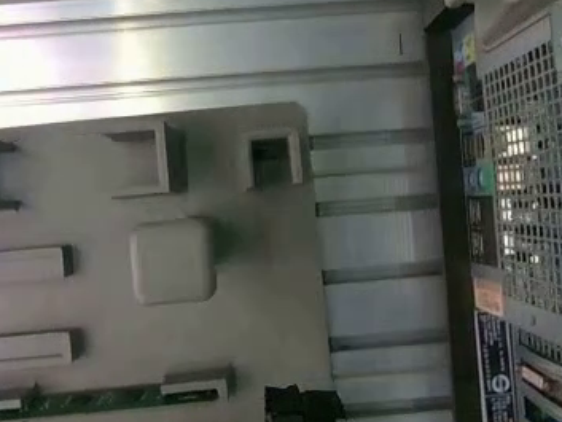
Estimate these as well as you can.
- At what distance from the camera does the spot at pixel column 515, row 266 appear (cm)? Answer in a sentence.
- The spot at pixel column 515, row 266 sits about 30.3 cm away.
- Along the viewing direction, how far away is the spot at pixel column 29, row 332 (cm)? Answer in a sentence.
- It's about 35.6 cm away.
- What's the depth of the spot at pixel column 126, row 312 in this frame (cm)? Tell me briefly.
- Depth: 36.1 cm.
